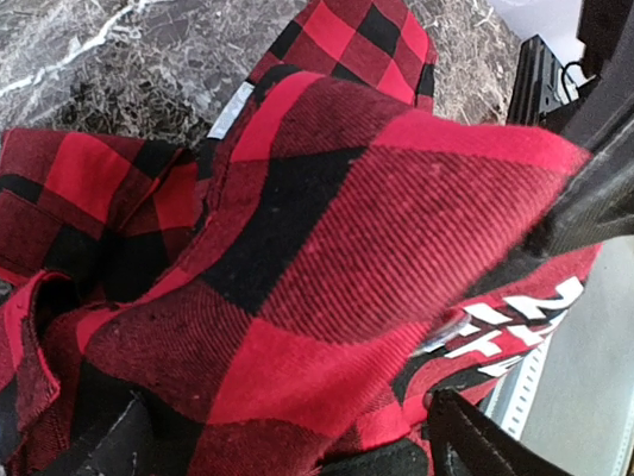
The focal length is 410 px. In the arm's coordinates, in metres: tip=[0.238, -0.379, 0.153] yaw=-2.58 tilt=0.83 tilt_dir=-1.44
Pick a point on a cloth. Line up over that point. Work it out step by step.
Cloth: pixel (268, 325)
Spot straight below the gripper: (283, 421)
Gap right in the picture ~ -0.014 m
Gap up in the picture ~ 0.025 m
Picture right, in the arm's axes = (cos(yaw), sin(yaw)) = (cos(-2.58), sin(-2.58)) = (-0.846, -0.533)
Picture up, in the arm's axes = (-sin(yaw), cos(yaw)) = (0.533, -0.846)
Move = gap right * picture right + gap up * picture up = -0.014 * (-0.846, -0.533) + 0.025 * (0.533, -0.846) = (0.025, -0.014) m
Goal = tip + move = (0.238, -0.379) + (0.025, -0.014) = (0.263, -0.393) m
Distance to move = sqrt(0.025**2 + (-0.014)**2) = 0.029 m
Lined up to begin with (within 0.02 m)? 0.029 >= 0.02, so no
